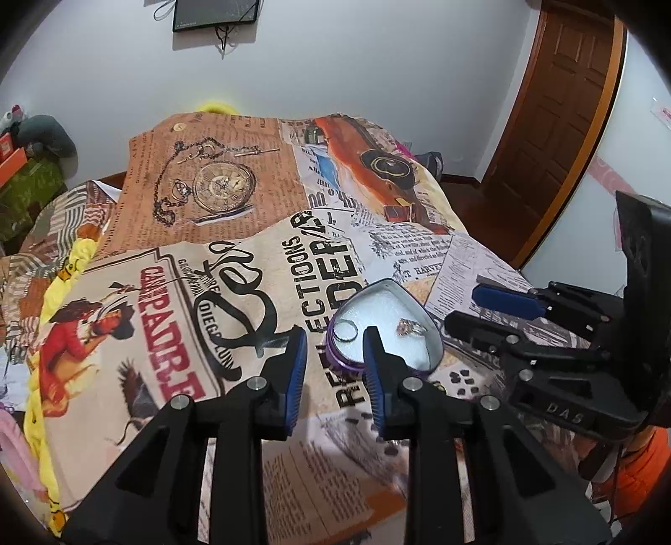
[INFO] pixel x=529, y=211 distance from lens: 1.47 m
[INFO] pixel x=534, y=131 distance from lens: 1.25 m
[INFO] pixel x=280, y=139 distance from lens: 0.61 m
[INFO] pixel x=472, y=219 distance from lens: 1.63 m
